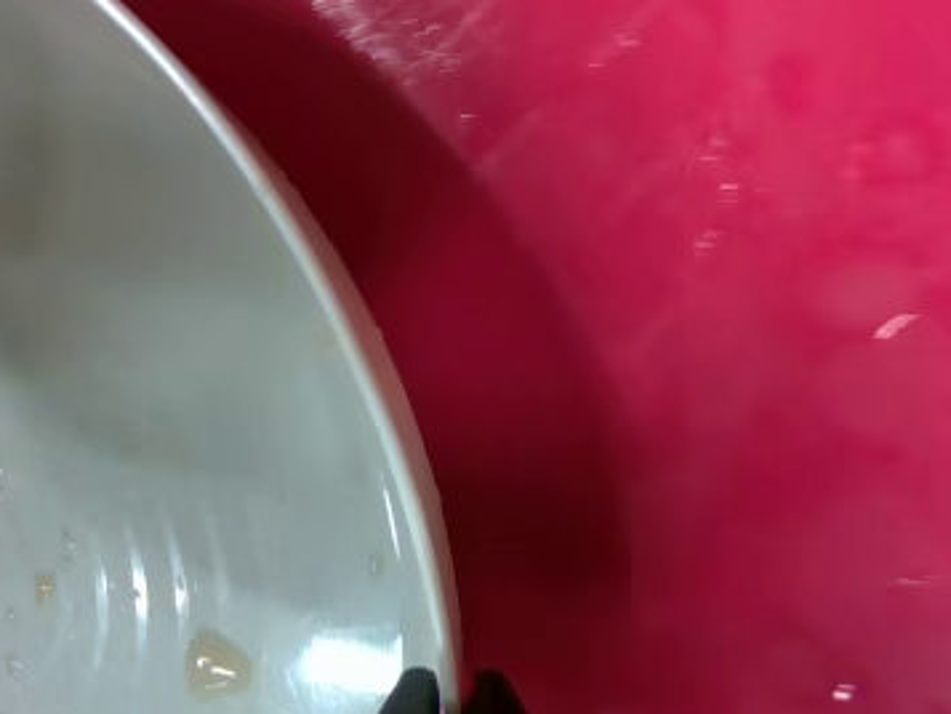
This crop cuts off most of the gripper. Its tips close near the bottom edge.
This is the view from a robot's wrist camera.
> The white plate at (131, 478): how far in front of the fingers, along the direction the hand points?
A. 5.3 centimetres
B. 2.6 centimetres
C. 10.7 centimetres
B. 2.6 centimetres
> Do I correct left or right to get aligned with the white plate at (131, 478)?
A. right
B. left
B. left
